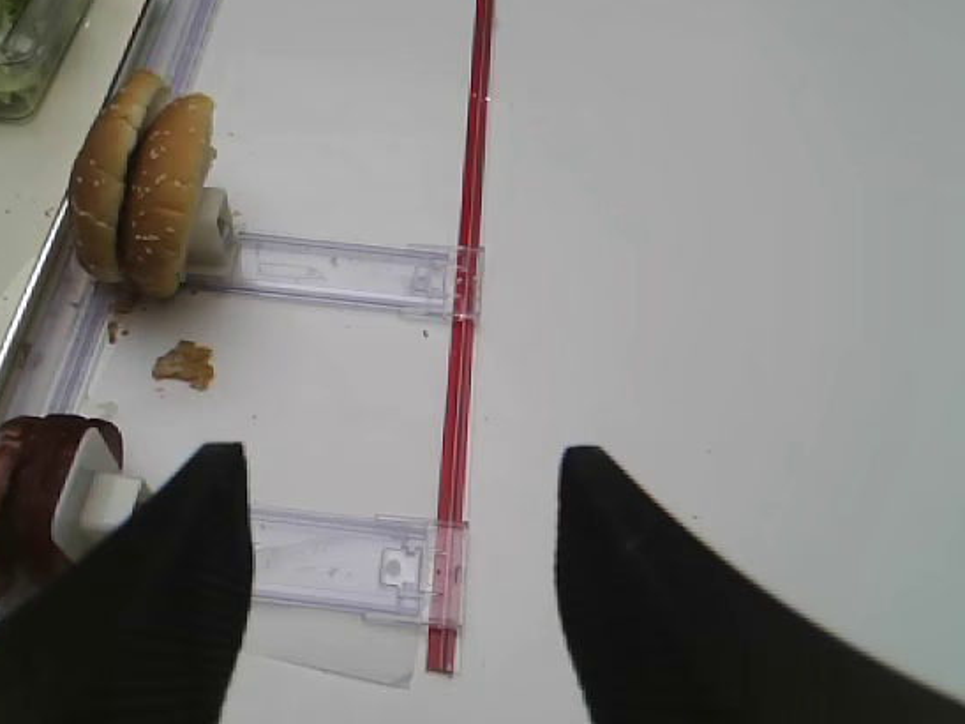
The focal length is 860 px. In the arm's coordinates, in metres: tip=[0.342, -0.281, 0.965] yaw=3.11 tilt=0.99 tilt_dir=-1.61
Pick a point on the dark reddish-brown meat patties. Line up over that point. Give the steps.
Dark reddish-brown meat patties: at (27, 486)
Spot straight below the gripper: (392, 704)
Gap right in the image ~ -0.118 m
Gap up in the image ~ 0.054 m
Image right, in the arm's axes = (cos(yaw), sin(yaw)) = (cos(3.11), sin(3.11)) = (-1.000, 0.032)
Image up, in the arm's axes = (-sin(yaw), cos(yaw)) = (-0.032, -1.000)
Move = gap right * image right + gap up * image up = -0.118 * (-1.000, 0.032) + 0.054 * (-0.032, -1.000) = (0.116, -0.058) m
Target = tip + move = (0.342, -0.281) + (0.116, -0.058) = (0.458, -0.339) m
Length of the move = sqrt(0.116**2 + (-0.058)**2) = 0.130 m
Lined up already (within 0.02 m)? 0.130 >= 0.02, so no
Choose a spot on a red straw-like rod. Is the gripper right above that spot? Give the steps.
Red straw-like rod: at (461, 301)
Spot straight below the gripper: (392, 704)
Gap right in the image ~ 0.030 m
Gap up in the image ~ 0.164 m
Image right, in the arm's axes = (cos(yaw), sin(yaw)) = (cos(3.11), sin(3.11)) = (-1.000, 0.032)
Image up, in the arm's axes = (-sin(yaw), cos(yaw)) = (-0.032, -1.000)
Move = gap right * image right + gap up * image up = 0.030 * (-1.000, 0.032) + 0.164 * (-0.032, -1.000) = (-0.035, -0.163) m
Target = tip + move = (0.342, -0.281) + (-0.035, -0.163) = (0.307, -0.444) m
Length of the move = sqrt((-0.035)**2 + (-0.163)**2) = 0.167 m
Lined up (within 0.02 m)? 0.167 >= 0.02, so no
